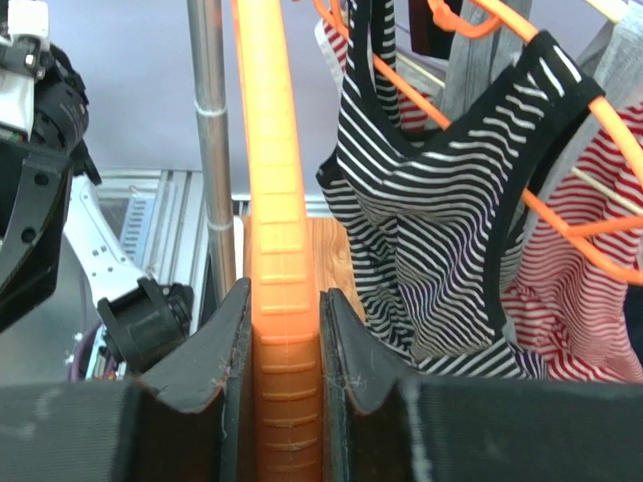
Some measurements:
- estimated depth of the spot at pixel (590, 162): 36.1 centimeters
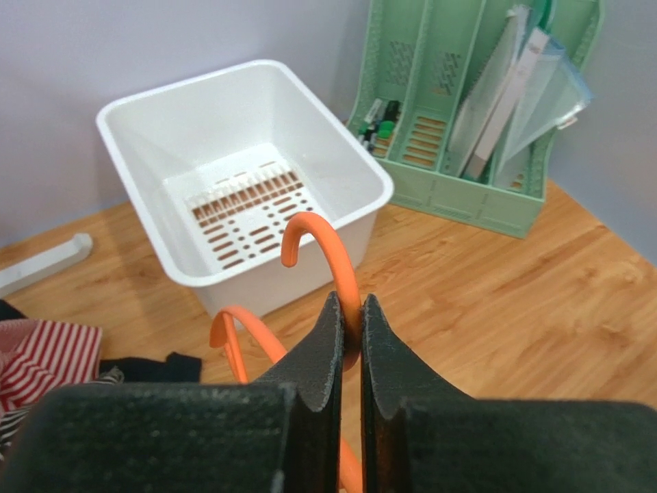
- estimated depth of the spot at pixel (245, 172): 75.5 centimeters
